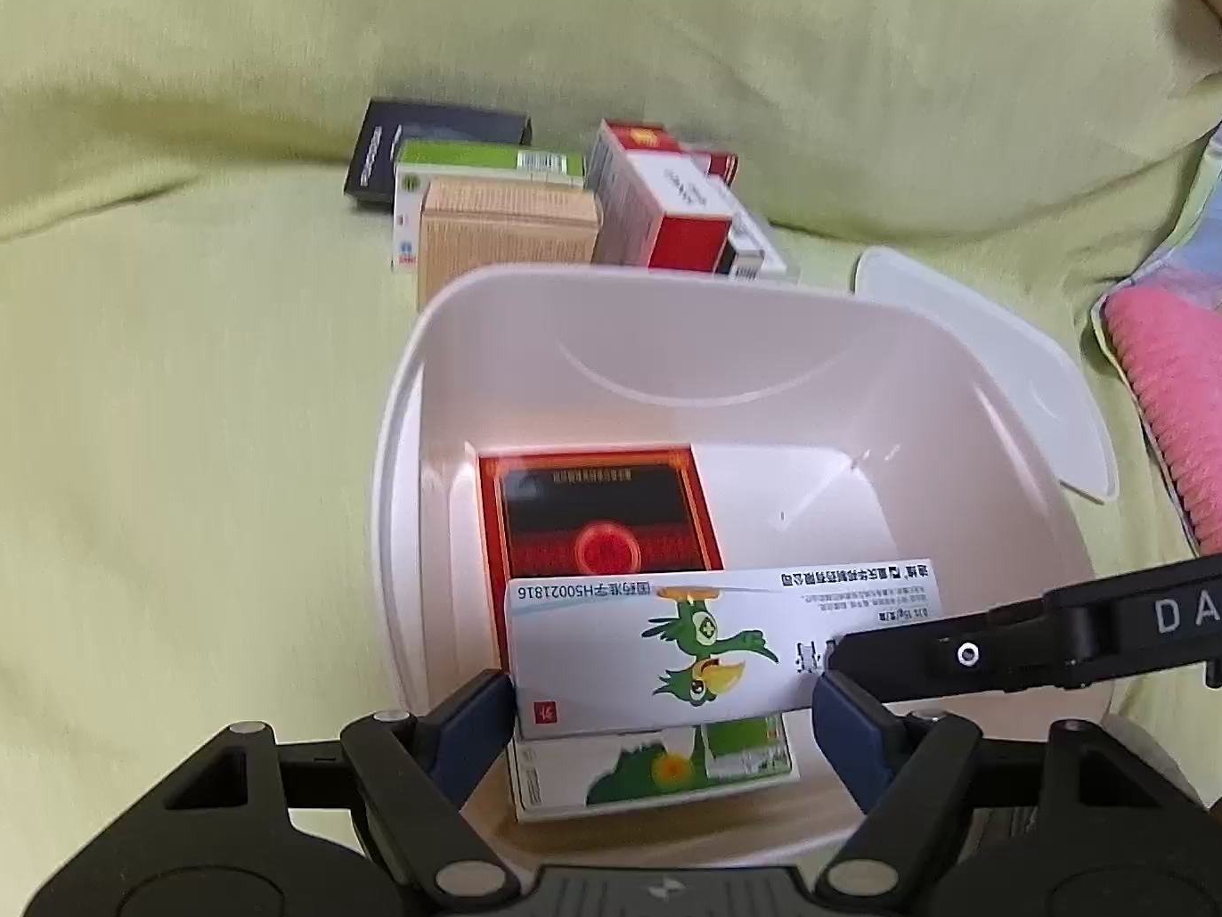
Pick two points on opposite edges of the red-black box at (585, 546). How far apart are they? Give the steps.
Actual size ≈ 11.1 cm
Opposite edges: (488, 560), (712, 528)
Size in the image = √((712 - 488)² + (560 - 528)²) = 226 px
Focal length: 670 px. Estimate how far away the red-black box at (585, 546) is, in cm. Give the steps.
Depth = focal length × actual size / size in the image = 670 × 11.1 / 226 = 32.9 cm
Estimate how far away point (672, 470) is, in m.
0.342
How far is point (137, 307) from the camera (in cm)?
34.2
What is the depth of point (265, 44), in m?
0.324
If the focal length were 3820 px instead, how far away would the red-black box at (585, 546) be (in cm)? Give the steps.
Depth = focal length × actual size / size in the image = 3820 × 11.1 / 226 = 187.6 cm
